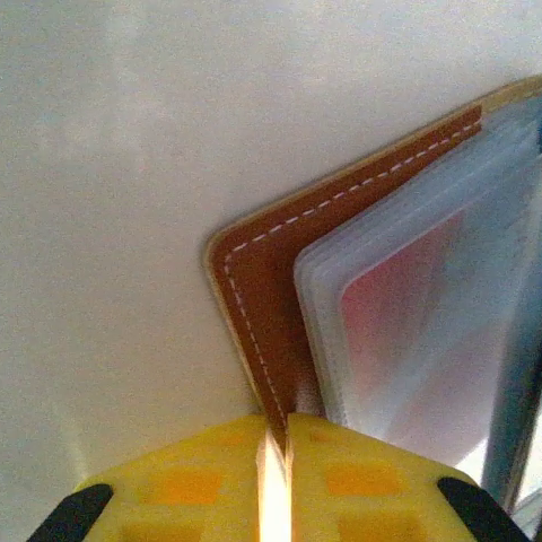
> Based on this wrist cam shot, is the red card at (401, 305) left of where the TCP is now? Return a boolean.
false
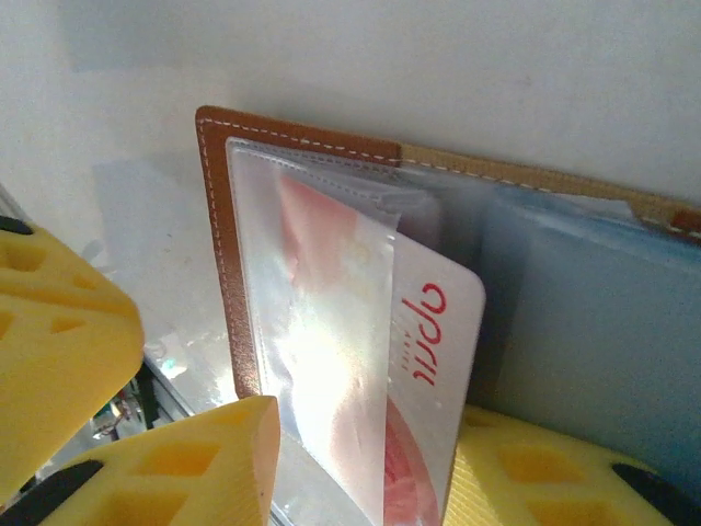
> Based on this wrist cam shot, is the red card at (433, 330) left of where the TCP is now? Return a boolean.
false
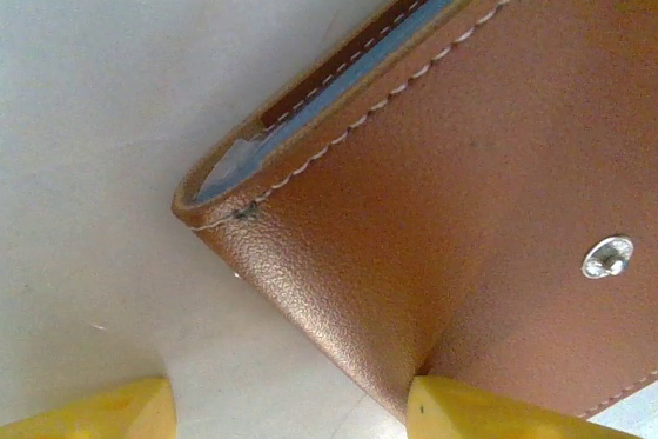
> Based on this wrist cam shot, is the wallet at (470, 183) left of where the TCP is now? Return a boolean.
false
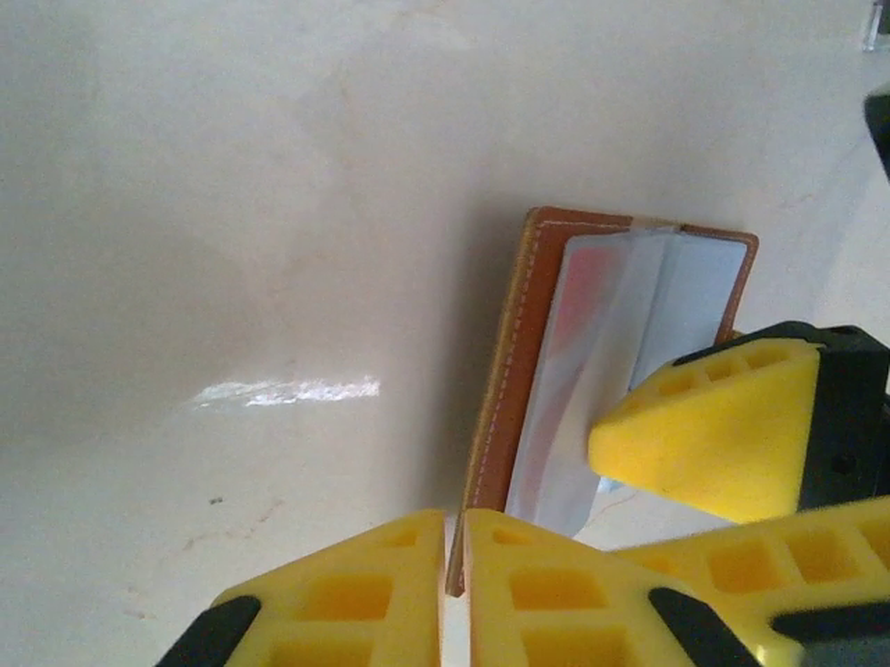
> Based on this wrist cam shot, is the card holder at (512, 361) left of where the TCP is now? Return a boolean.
false
